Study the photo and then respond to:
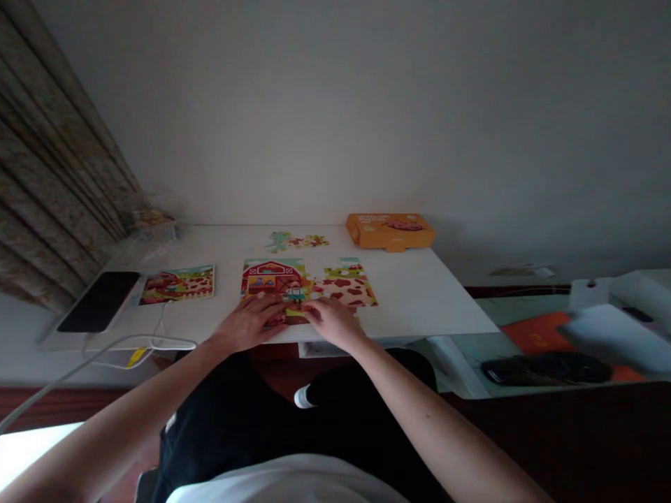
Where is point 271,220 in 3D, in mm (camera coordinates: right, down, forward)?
(-200, -129, 654)

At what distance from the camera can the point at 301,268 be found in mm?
563

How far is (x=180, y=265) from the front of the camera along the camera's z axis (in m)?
0.488

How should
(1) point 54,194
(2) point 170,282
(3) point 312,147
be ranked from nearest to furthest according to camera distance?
1. (1) point 54,194
2. (2) point 170,282
3. (3) point 312,147

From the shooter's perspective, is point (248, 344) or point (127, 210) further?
point (127, 210)

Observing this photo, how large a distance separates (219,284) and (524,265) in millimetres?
1444

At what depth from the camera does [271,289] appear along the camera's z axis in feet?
1.615

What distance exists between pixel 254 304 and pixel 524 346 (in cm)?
86.9

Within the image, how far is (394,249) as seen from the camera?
2.230ft

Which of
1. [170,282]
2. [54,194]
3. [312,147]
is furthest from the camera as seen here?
[312,147]

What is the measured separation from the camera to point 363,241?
64.6cm

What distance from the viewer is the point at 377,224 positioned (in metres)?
0.686

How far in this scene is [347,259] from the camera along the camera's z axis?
622mm

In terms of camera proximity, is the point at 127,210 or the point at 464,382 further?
the point at 464,382

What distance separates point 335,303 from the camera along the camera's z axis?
42.2 centimetres

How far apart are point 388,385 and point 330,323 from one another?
134 millimetres

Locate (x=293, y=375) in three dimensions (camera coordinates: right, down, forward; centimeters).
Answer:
(-19.1, 73.7, 95.1)

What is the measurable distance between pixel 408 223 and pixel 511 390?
633 millimetres

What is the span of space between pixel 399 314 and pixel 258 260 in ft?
1.227

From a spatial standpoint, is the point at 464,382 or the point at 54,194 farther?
the point at 464,382

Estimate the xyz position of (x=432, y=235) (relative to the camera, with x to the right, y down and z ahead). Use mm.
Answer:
(277, -63, 727)

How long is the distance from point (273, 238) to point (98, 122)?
1.598ft

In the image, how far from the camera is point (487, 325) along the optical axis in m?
0.550
